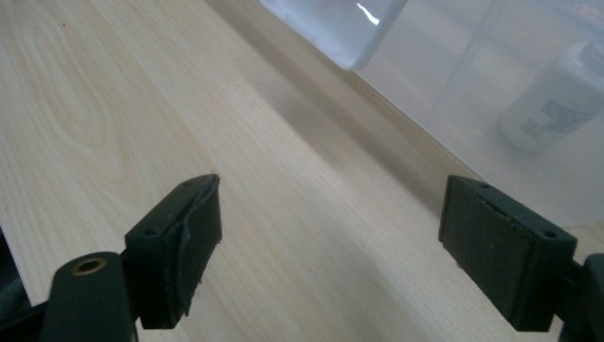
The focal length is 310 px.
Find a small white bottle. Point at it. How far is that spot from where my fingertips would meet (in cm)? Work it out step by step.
Where the fingertips would meet: pixel (325, 188), depth ≈ 11.2 cm
Small white bottle: pixel (559, 103), depth ≈ 13.8 cm
Forward = object depth − fingertip depth = 13.8 − 11.2 = 2.6 cm
Right of the fingertips ≈ 10.7 cm
Down from the fingertips ≈ -3.7 cm
Total distance = √(forward² + right² + down²) = √(2.6² + 10.7² + (-3.7)²) = 11.6 cm
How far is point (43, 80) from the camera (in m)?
0.201
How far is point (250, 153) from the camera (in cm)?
17.5
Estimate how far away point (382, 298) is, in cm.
14.1
